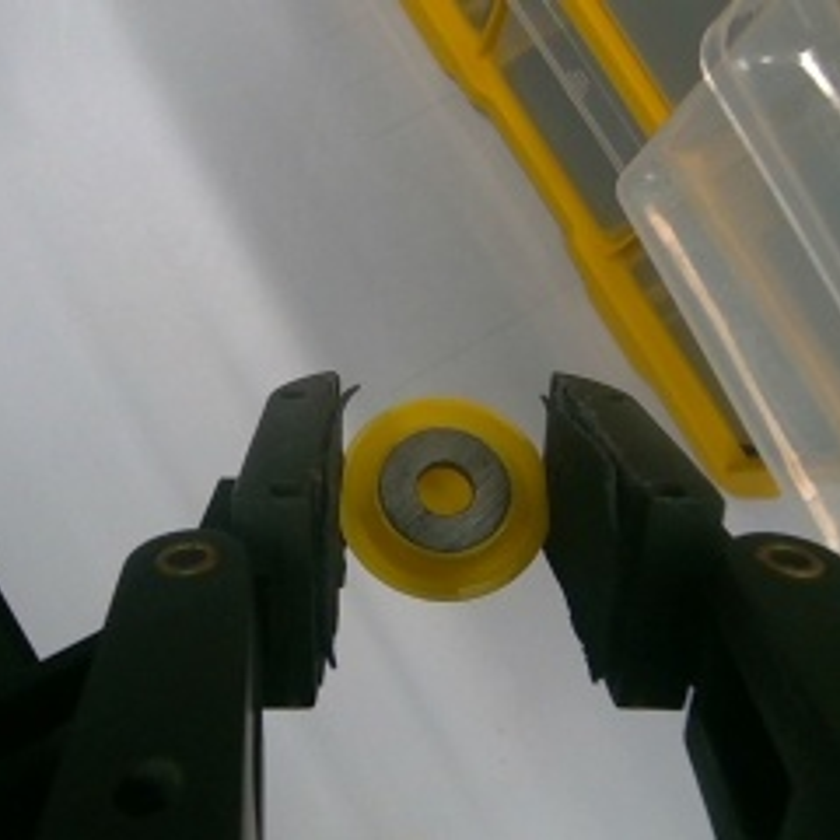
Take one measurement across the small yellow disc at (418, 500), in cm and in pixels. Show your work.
Physical span ≈ 2.3 cm
Edges: (344, 500), (544, 500)
Span in the image = 544 - 344 = 200 px
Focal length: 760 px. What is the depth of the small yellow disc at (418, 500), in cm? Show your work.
Depth = focal length * physical span / span in the image = 760 * 2.3 / 200 = 8.7 cm
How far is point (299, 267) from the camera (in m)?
0.392
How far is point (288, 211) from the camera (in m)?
0.394
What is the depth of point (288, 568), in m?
0.075
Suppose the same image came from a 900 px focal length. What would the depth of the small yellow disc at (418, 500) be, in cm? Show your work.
Depth = focal length * physical span / span in the image = 900 * 2.3 / 200 = 10.3 cm
